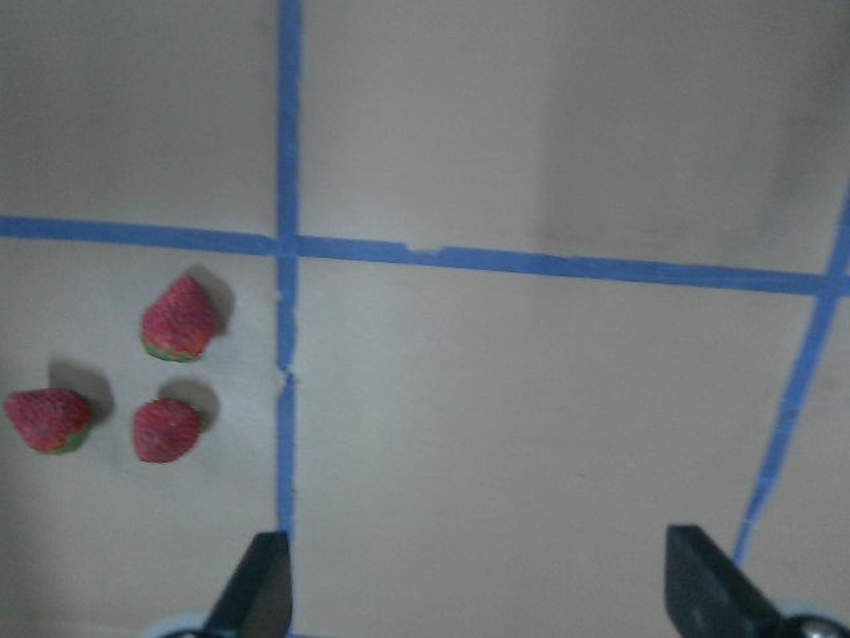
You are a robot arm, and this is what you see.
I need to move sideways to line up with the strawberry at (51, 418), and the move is 20 centimeters left.
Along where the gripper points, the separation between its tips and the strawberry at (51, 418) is 15 centimeters.
